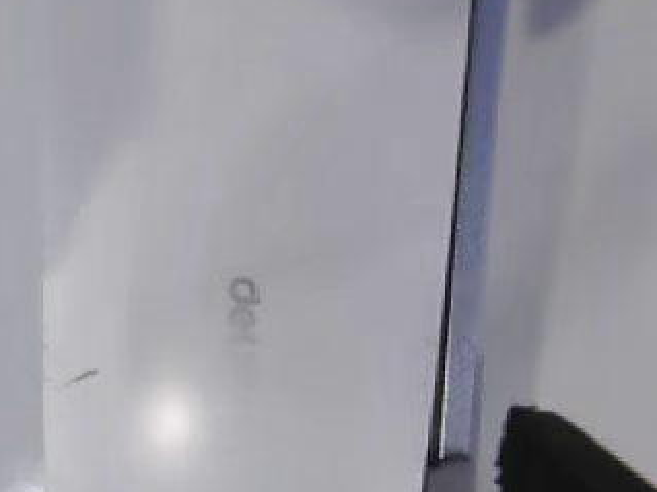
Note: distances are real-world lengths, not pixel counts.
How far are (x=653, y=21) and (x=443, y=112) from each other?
60 mm

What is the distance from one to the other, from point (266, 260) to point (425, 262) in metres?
0.02

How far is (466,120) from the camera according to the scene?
179 millimetres

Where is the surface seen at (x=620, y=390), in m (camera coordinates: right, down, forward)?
(0.057, 0.029, 0.207)

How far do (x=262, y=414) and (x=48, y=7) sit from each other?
2.71 inches

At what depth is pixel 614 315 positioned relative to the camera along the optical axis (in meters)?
0.20

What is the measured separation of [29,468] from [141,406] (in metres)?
0.05

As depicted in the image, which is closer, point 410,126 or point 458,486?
point 410,126

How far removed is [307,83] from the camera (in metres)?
0.15

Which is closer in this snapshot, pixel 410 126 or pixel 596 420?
pixel 410 126

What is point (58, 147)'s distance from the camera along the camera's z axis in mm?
144

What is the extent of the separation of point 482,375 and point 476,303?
17 mm

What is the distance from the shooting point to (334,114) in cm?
14.7

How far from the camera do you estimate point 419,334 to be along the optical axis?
0.506ft

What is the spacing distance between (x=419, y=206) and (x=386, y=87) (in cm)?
1.8

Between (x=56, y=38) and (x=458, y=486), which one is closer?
(x=56, y=38)

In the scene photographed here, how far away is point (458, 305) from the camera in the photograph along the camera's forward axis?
0.18 m

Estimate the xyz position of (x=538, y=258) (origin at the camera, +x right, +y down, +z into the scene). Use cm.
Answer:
(4.0, 0.2, 19.8)

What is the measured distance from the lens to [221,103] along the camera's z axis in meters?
0.14

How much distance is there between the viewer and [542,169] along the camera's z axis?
7.59 inches

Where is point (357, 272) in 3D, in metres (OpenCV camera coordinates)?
(0.004, 0.004, 0.151)
